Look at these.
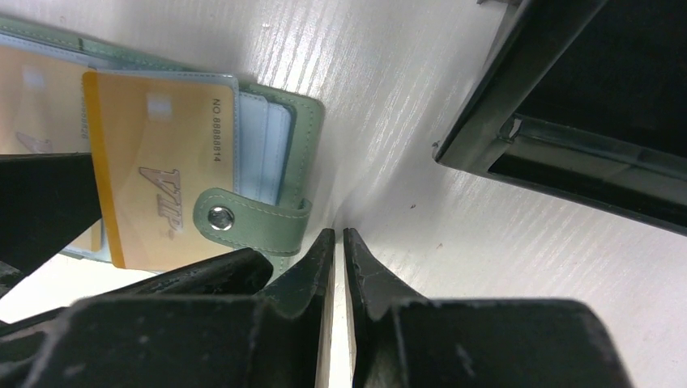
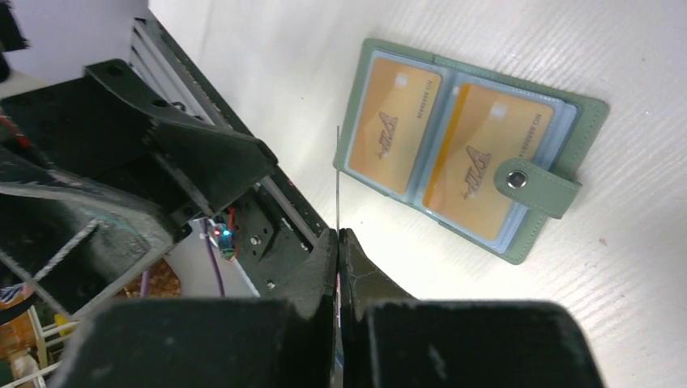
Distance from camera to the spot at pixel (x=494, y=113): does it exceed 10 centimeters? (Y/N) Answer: Y.
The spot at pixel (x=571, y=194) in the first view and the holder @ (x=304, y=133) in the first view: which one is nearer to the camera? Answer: It's the spot at pixel (x=571, y=194) in the first view.
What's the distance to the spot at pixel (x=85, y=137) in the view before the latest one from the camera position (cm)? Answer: Its depth is about 15.0 centimeters.
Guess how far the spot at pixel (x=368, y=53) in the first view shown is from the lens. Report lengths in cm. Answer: 12.8 centimeters or so.
